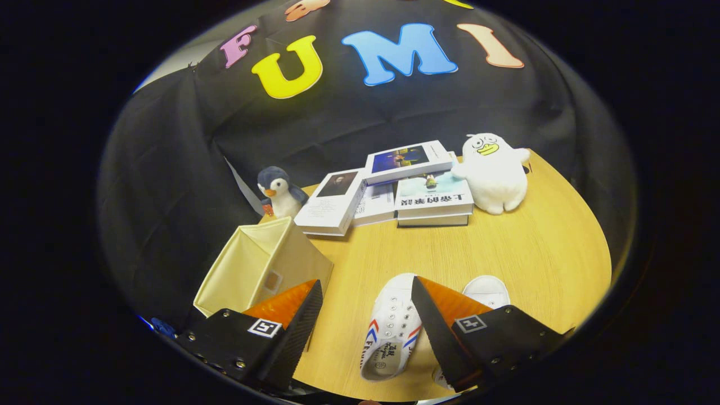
how far away is the white duck plush @ (x=496, y=171) from the camera in this shot
In metres, please. Digits only.
Answer: 0.300
distance from camera to the round wooden table @ (x=506, y=247)? In metres, please. Digits only.
Answer: 0.277
i need the depth for the surface at (x=373, y=256)
In metres, please. Digits only.
Answer: 0.392
What's the depth to the small penguin plush @ (x=279, y=193)? In metres, please. Digits only.
Answer: 0.514
How far into the scene is the surface at (x=426, y=246), counting from the camera? In metres, please. Digits only.
Answer: 0.362
From the camera, how far is the surface at (x=438, y=257)? In metres, please. Digits only.
Answer: 0.330
What's the spatial distance between the round wooden table @ (x=506, y=247) and the small penguin plush @ (x=279, y=193)? In metres, please. Digits only.
Answer: 0.601
